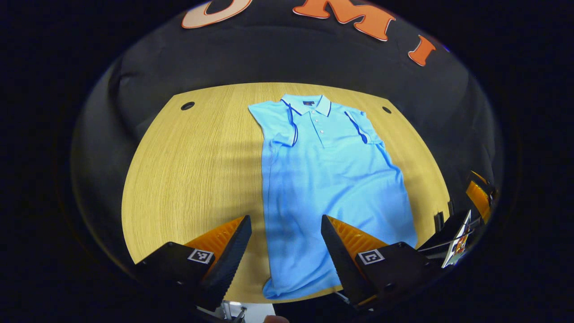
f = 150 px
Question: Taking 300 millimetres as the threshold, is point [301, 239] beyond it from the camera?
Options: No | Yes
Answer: No

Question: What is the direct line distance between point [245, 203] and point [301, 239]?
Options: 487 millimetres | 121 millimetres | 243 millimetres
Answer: 121 millimetres

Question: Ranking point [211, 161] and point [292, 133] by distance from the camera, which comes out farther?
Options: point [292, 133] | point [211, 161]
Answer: point [292, 133]

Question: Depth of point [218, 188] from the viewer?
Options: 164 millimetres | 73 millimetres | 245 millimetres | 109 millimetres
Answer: 245 millimetres

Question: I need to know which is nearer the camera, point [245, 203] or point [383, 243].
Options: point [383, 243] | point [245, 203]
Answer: point [383, 243]

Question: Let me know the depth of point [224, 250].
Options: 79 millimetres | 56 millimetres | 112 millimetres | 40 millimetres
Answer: 79 millimetres

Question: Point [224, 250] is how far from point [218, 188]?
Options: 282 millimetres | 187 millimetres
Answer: 187 millimetres

